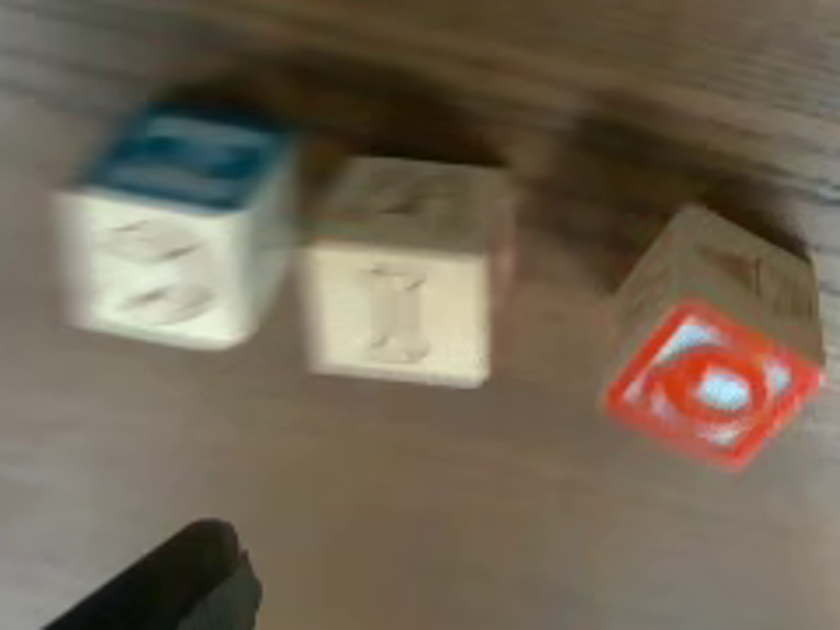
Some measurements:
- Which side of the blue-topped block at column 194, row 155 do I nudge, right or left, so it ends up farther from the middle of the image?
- Right.
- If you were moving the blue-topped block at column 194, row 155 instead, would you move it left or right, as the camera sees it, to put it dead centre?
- Right.
